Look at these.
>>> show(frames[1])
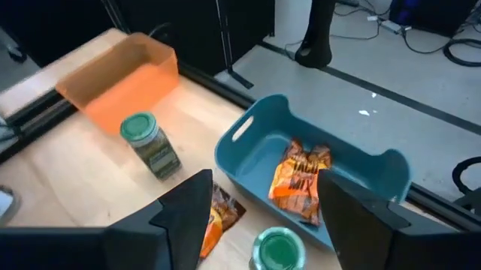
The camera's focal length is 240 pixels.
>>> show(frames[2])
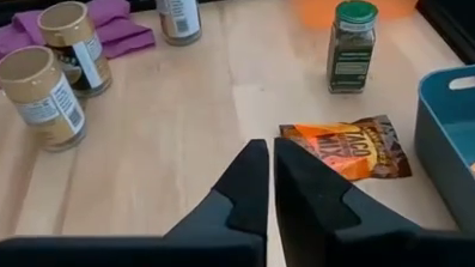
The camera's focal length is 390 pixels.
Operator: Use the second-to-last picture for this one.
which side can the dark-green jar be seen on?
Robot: left
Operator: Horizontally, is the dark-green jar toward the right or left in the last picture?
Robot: right
